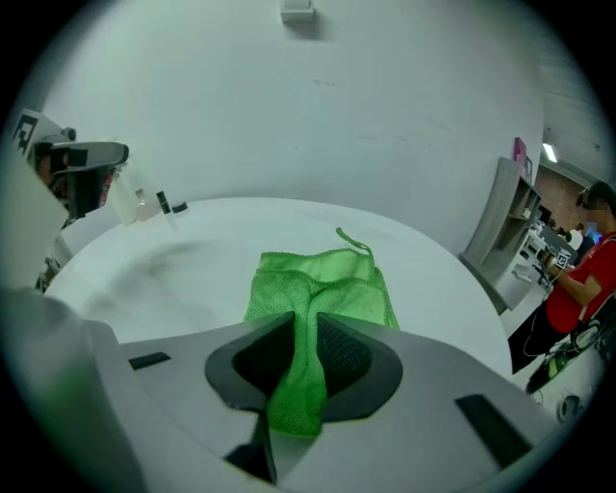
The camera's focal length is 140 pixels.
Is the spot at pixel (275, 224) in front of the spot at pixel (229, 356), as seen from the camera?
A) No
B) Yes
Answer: A) No
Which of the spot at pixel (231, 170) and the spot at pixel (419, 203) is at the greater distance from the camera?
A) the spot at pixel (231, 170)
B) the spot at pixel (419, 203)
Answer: B) the spot at pixel (419, 203)
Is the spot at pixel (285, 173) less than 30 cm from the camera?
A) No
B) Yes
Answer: A) No
